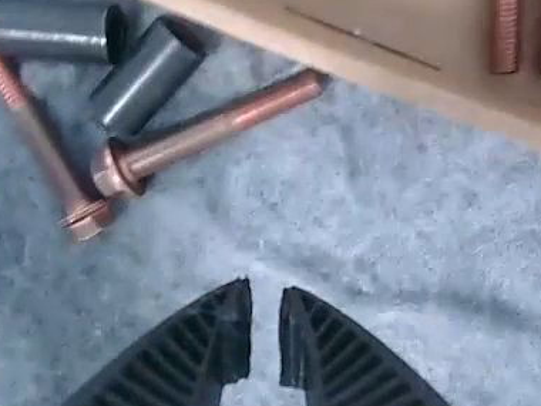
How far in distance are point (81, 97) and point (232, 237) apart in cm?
6.8

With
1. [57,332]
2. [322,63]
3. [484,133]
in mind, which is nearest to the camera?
[322,63]

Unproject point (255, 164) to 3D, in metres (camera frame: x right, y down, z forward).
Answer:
(-0.005, -0.013, 0.211)

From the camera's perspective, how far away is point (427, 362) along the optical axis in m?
0.220

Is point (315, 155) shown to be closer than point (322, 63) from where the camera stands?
No

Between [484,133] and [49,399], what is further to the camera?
[49,399]

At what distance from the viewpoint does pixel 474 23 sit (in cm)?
19.0

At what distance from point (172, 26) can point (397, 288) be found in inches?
4.38

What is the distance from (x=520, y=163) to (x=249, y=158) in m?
0.086

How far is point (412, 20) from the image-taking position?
193 mm

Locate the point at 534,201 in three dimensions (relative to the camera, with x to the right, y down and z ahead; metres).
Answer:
(0.084, 0.000, 0.199)

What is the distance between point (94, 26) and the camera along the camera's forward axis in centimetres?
19.8

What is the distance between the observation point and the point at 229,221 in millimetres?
218

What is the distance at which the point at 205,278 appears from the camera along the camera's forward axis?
22.5 centimetres

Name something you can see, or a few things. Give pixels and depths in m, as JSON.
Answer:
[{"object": "black sleeve", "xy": [56, 27], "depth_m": 0.201}, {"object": "copper bolt", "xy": [43, 141], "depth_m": 0.217}]

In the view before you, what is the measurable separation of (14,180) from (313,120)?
0.106 meters

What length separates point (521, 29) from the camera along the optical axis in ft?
0.605

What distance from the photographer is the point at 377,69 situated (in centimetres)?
15.9
